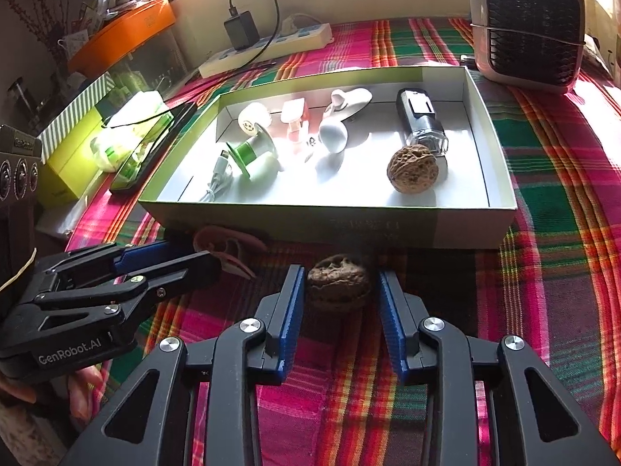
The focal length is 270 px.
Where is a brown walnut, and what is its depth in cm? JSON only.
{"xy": [338, 284], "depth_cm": 11.0}
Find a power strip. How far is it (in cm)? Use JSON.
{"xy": [289, 45], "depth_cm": 37.9}
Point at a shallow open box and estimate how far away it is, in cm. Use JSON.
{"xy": [473, 217], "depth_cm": 10.9}
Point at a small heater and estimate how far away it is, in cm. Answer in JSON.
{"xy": [529, 27], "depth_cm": 15.8}
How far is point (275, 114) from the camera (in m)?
0.256
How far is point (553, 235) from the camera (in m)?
0.122
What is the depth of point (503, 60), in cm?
19.7
